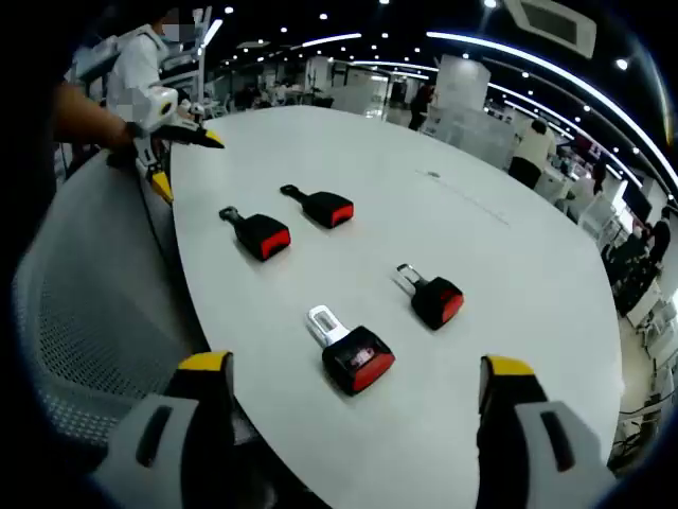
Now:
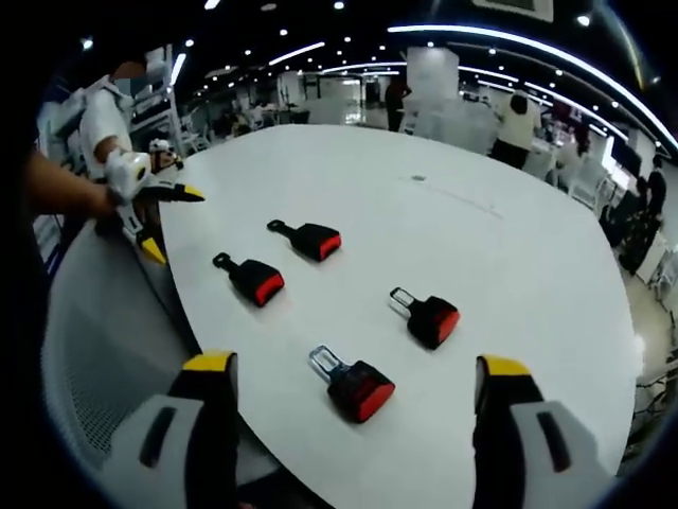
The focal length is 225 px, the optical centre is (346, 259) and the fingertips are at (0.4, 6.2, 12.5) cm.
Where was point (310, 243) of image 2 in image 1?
[323, 208]
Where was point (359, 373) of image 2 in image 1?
[359, 339]
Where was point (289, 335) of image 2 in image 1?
[288, 293]
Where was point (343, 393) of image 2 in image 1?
[339, 359]
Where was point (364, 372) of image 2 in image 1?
[364, 339]
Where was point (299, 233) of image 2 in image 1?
[311, 200]
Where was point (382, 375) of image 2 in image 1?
[383, 344]
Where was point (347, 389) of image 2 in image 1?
[343, 355]
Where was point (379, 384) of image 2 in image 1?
[379, 353]
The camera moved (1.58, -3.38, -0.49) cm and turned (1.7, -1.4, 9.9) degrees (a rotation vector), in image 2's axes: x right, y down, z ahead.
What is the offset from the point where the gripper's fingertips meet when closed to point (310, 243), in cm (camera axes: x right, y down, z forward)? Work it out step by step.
Same point in image 1: (323, 208)
Lens distortion: small
Without the rotation = (323, 208) rotated by (-1.7, 1.4, -9.9) degrees = (321, 219)
Parallax in y = 219 - 243 = -24 px
Pixels from centre = 219 - 259 = -40 px
Depth = (focal length * move down - pixels from centre * move ahead) / parallax = (225 * (-3.38) - (-40) * (-0.49)) / (-24) = (-760.5 - 19.6) / (-24) = -780.1 / (-24) = 32.5 cm
Right of the camera = (x - centre x) * depth / focal length = (310 - 346) * 32.5 / 225 = -5.2 cm
Down from the camera = (y - centre y) * depth / focal length = (243 - 259) * 32.5 / 225 = -2.3 cm
Offset = (right, down, depth) - fingertips = (-5.2, -2.3, 32.5) - (0.4, 6.2, 12.5) = (-5.6, -8.5, 20.0) cm
Is that point where the fingertips would close? no
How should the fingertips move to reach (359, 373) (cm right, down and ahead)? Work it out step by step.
Same point in image 1: (359, 339)
Lens distortion: too large to triangulate
Depth by eye ~ 18.1 cm
Right of the camera ~ 1.1 cm
Down from the camera ~ 10.1 cm
Offset = (right, down, depth) - fingertips = (1.1, 10.1, 18.1) - (0.4, 6.2, 12.5) = (0.7, 3.9, 5.6) cm
Is that point where the fingertips would close? no
